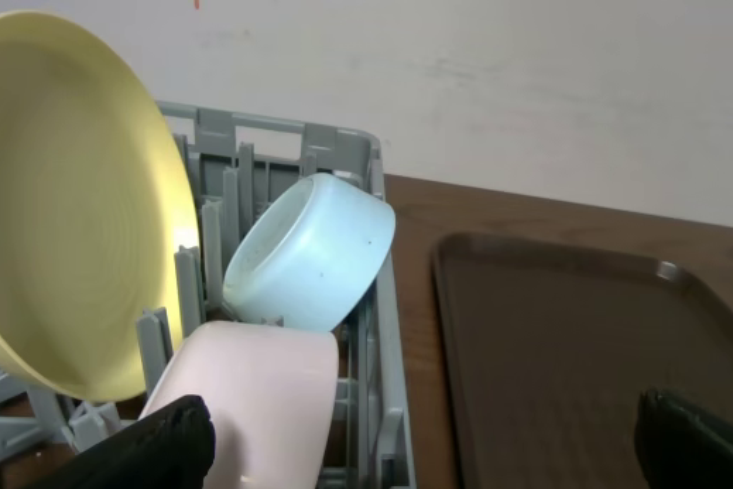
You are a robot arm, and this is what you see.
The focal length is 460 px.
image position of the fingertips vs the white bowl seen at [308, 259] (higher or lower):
lower
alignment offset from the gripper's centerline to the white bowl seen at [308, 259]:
5.6 cm to the left, 3.4 cm down
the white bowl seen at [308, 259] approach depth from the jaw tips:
14.1 cm
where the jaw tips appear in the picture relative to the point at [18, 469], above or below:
above
